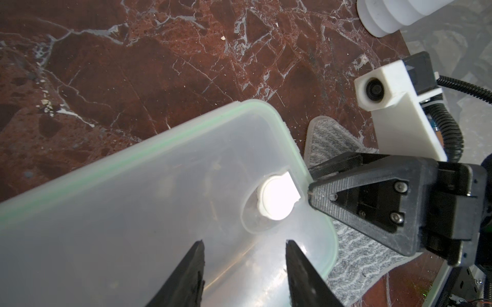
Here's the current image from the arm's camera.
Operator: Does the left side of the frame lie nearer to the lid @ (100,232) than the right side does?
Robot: yes
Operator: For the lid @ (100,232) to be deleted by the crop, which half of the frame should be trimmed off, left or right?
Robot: left
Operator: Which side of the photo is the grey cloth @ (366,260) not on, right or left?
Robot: left
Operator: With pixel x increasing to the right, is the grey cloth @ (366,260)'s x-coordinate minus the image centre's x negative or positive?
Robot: positive
